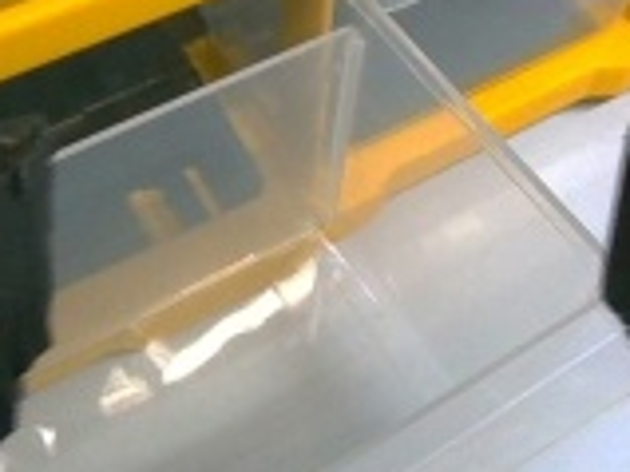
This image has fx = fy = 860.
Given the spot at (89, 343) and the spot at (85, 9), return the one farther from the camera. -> The spot at (89, 343)
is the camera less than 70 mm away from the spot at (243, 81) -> No
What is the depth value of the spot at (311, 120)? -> 183 mm
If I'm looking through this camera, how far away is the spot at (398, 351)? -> 236 mm
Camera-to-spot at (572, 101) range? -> 270 mm
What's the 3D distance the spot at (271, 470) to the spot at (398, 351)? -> 46 mm
